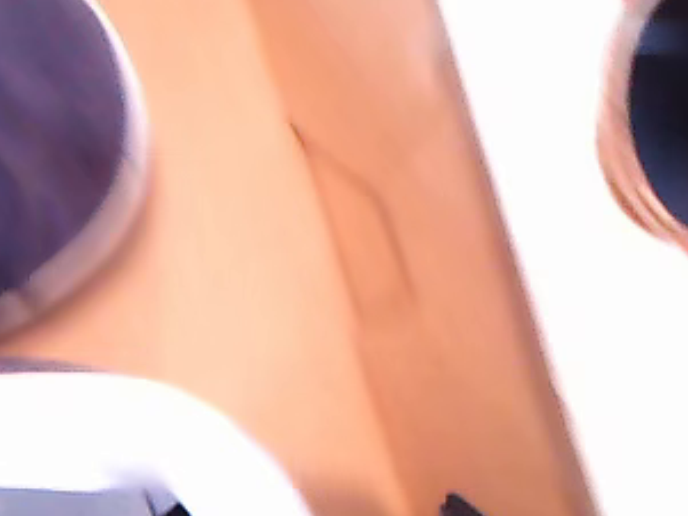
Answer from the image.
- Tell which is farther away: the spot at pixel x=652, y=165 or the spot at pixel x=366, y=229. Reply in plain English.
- the spot at pixel x=366, y=229
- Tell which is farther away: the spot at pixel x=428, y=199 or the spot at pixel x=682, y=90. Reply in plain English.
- the spot at pixel x=428, y=199
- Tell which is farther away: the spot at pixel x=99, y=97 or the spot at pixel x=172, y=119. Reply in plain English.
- the spot at pixel x=172, y=119
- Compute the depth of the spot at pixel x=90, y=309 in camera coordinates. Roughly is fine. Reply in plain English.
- It's about 219 mm away.
